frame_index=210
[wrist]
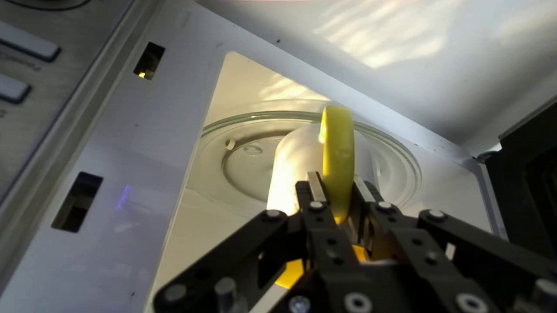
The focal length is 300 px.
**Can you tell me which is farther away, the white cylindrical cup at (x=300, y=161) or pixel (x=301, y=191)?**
white cylindrical cup at (x=300, y=161)

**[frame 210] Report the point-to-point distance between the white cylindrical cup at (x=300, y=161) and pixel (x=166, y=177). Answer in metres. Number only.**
0.084

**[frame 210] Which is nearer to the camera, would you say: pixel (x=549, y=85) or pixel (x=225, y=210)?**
pixel (x=549, y=85)

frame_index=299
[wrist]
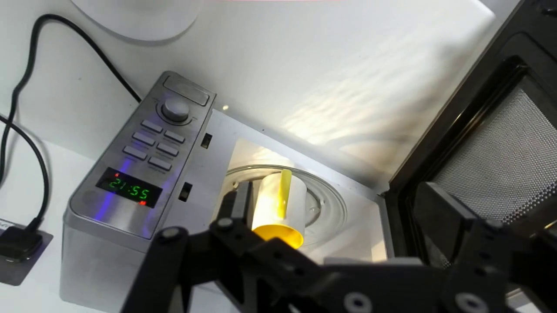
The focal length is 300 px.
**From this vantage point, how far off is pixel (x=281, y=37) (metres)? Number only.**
0.379

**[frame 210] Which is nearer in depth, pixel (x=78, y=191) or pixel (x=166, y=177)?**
pixel (x=78, y=191)

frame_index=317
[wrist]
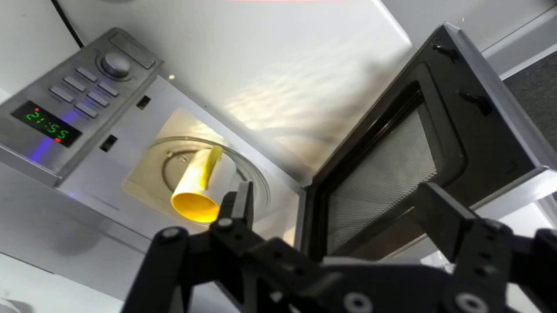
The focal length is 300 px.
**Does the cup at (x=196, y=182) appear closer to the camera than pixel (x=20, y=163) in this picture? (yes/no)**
No

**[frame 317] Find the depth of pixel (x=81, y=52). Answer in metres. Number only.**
0.358

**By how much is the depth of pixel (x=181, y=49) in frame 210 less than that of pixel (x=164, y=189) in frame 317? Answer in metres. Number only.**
0.435

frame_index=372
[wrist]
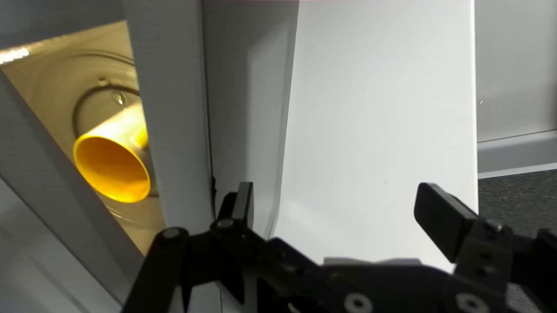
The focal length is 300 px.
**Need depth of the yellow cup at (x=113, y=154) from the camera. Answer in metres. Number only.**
0.322

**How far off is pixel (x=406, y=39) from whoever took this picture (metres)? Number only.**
0.311

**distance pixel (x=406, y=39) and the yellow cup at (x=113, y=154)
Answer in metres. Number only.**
0.335

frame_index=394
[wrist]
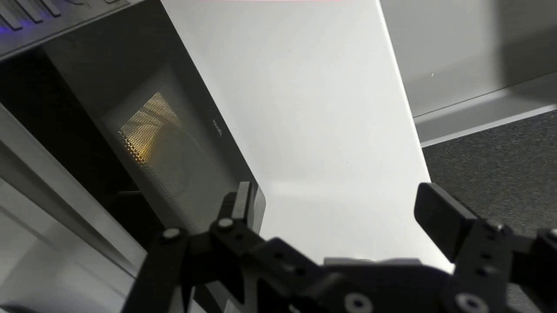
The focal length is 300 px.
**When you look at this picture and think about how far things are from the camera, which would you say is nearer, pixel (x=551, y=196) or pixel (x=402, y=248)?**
pixel (x=402, y=248)

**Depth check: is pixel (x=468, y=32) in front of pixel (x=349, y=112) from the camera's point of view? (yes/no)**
No

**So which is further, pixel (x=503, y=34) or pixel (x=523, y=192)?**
pixel (x=523, y=192)

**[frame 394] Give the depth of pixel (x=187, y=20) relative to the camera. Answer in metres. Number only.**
0.381

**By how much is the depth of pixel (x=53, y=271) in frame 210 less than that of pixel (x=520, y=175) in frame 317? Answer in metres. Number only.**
0.087

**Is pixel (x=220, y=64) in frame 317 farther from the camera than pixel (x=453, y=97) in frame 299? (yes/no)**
Yes

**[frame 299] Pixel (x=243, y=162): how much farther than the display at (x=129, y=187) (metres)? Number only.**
0.203

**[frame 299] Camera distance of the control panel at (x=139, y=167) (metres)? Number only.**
0.306

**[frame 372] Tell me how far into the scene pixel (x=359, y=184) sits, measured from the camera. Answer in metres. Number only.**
0.423

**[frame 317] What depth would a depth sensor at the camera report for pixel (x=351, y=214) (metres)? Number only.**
0.416

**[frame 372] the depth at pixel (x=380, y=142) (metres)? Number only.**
0.381

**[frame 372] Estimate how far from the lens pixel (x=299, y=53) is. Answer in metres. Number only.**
0.343

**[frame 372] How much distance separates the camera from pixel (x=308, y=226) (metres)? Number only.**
0.485

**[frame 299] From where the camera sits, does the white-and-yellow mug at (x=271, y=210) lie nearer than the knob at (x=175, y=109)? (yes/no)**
No

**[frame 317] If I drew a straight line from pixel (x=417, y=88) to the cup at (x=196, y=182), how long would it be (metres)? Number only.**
0.336

